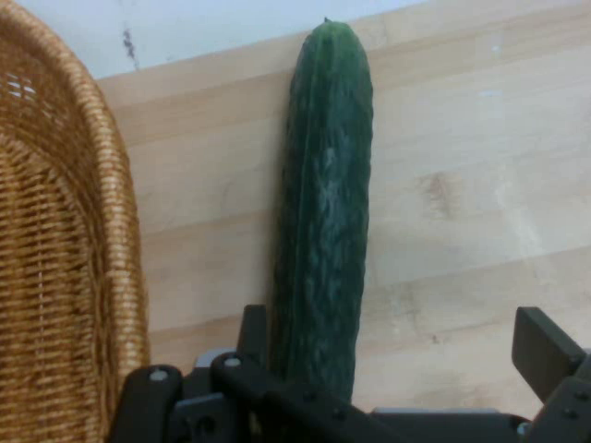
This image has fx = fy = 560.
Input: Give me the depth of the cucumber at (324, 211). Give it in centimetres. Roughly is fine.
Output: 23
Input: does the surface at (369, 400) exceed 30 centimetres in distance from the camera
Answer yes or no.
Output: no
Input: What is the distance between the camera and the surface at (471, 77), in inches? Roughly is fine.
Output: 11
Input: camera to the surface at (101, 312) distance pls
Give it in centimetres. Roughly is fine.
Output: 25
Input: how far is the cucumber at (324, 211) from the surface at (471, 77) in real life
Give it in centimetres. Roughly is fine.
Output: 11
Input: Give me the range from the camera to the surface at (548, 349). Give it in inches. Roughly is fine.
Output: 6
